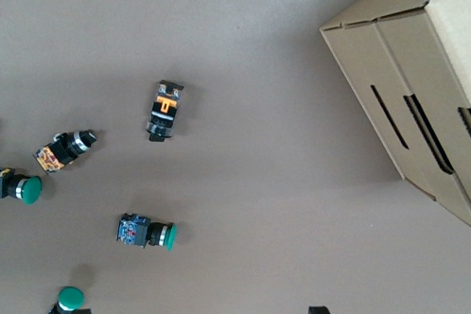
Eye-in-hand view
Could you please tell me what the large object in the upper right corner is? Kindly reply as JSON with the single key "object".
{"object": "cardboard box"}
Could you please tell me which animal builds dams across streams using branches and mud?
The beaver
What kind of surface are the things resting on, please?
A plain grey surface
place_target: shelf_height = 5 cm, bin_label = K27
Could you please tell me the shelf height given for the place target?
5 cm
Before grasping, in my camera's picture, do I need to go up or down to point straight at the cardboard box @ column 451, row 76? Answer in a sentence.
Go up to aim at the cardboard box @ column 451, row 76.
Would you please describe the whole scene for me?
The view shows a plain grey surface with several small, dark cylindrical items scattered over the left side, some of them with green ends. A brown cardboard piece with dark slots fills the upper right corner. Small dark shapes are also partly visible along the bottom edge.
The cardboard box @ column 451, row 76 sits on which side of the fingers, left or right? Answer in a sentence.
For the cardboard box @ column 451, row 76, it's right.
